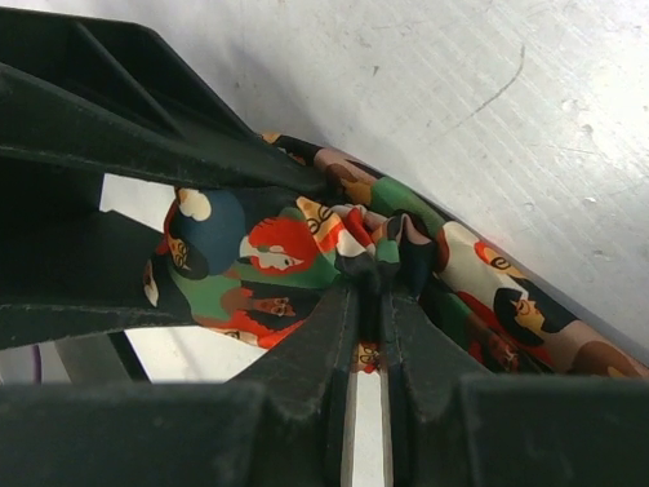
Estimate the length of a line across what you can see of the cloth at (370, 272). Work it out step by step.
Real size ≈ 11.6 cm
Edges: (171, 206), (641, 363)
Apparent size = √((641 − 171)² + (363 − 206)²) = 496 px
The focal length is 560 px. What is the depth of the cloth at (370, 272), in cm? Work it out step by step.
Distance = focal length × real size ÷ apparent size = 560 × 11.6 ÷ 496 = 13.1 cm
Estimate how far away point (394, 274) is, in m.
0.133
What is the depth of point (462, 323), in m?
0.135
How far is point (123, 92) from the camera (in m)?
0.146
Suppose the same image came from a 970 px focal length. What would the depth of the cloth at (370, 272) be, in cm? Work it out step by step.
Distance = focal length × real size ÷ apparent size = 970 × 11.6 ÷ 496 = 22.7 cm
